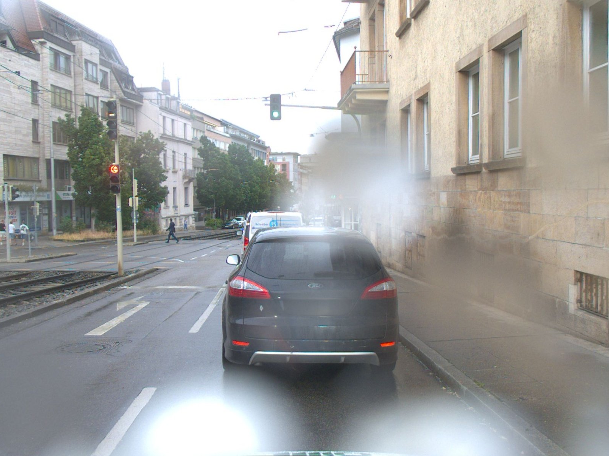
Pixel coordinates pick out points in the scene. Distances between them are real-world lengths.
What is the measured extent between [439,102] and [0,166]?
142ft

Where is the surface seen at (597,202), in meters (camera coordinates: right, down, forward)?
(3.30, -0.27, 7.00)

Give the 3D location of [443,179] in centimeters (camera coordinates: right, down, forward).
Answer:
(293, -97, 1305)

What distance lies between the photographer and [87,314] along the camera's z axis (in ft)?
34.5

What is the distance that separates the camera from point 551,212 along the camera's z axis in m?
8.11

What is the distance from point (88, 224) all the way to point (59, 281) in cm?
4521

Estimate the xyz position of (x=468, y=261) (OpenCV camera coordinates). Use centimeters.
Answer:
(306, 60, 1156)

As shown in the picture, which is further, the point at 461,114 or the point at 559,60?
the point at 461,114

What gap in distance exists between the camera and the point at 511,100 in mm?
9976

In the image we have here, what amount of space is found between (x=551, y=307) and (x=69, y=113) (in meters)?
56.4

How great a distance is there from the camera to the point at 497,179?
1004cm

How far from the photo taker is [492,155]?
401 inches

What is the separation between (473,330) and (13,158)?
49.9m

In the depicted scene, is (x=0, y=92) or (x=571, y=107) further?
(x=0, y=92)

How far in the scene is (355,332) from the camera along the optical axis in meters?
5.52

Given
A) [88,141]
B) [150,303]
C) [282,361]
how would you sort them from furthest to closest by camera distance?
[88,141]
[150,303]
[282,361]

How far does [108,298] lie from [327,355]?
8.57 m

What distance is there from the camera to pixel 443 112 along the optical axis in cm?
1293

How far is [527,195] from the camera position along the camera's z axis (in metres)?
8.85

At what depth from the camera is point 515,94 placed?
32.9 ft

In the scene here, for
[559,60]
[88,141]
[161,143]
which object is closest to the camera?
[559,60]

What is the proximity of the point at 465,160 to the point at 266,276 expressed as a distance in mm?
7365
